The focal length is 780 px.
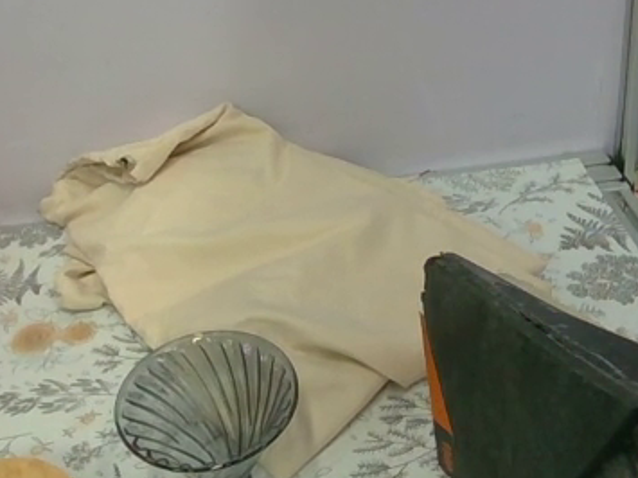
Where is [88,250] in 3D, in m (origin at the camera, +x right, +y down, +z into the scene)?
(-0.211, 0.011, 0.694)

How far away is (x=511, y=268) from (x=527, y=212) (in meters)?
0.120

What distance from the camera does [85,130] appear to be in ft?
2.531

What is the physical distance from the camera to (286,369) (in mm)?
477

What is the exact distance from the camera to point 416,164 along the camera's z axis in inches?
32.19

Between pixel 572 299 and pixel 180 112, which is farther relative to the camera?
pixel 180 112

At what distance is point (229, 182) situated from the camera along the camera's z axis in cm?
69.7

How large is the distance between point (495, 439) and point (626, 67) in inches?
28.26

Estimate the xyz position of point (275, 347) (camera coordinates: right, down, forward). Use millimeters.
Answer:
(-29, 67, 489)

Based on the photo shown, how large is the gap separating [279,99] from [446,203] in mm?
188

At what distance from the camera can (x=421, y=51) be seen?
2.442 ft

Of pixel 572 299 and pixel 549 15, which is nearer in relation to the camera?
pixel 572 299

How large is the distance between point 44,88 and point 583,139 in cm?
54.1

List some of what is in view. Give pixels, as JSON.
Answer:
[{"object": "glass dripper", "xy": [203, 405]}]

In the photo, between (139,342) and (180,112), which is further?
(180,112)

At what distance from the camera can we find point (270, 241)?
647mm

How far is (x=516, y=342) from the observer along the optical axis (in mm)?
112

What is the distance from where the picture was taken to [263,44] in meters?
0.730
